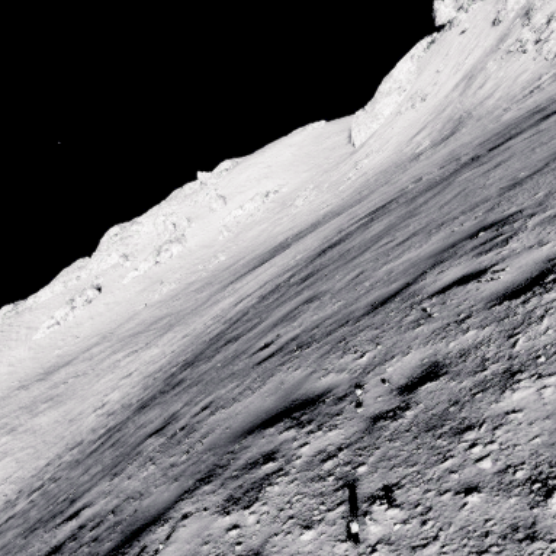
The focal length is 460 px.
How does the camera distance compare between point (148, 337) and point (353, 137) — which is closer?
point (148, 337)

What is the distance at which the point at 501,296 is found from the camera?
418cm

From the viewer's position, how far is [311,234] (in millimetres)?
32935

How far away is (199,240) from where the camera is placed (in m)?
71.4

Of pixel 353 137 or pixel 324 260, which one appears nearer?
pixel 324 260

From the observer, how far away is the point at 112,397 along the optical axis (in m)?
25.5

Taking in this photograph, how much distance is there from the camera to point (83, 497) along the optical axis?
6580mm

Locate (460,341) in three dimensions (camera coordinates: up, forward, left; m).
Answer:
(-0.52, 3.72, -1.39)

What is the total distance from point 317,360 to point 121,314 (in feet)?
199

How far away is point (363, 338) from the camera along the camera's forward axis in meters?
5.04

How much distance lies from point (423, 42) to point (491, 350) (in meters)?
76.1

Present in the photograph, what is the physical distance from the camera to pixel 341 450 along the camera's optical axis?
123 inches

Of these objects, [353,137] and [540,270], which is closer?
[540,270]

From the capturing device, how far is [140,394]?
1838 cm

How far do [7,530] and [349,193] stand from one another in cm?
4480

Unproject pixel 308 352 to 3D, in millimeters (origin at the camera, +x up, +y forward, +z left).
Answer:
(-983, 5982, -367)

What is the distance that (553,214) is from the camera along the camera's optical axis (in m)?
5.74

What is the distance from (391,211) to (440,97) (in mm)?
43890

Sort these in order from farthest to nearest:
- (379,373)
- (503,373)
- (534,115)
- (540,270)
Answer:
(534,115)
(540,270)
(379,373)
(503,373)

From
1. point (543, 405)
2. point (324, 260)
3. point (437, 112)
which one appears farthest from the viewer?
point (437, 112)

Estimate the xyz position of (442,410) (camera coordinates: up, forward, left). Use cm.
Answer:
(-85, 297, -102)

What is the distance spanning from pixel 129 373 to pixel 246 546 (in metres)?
27.6

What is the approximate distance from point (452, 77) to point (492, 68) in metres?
9.45
